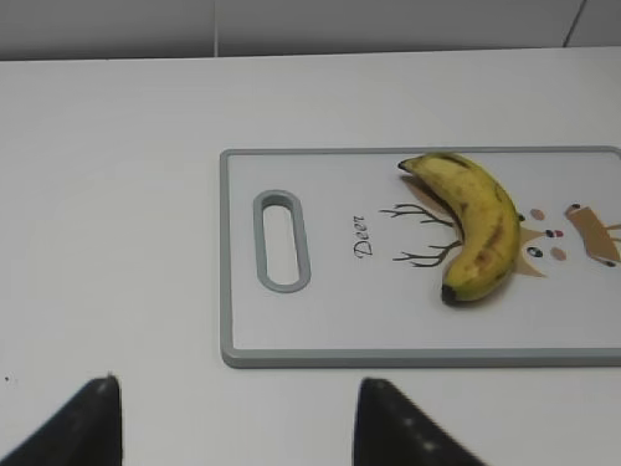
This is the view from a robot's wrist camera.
Fingertips to the banana at 485,210: how far in inches? Number only.
15.0

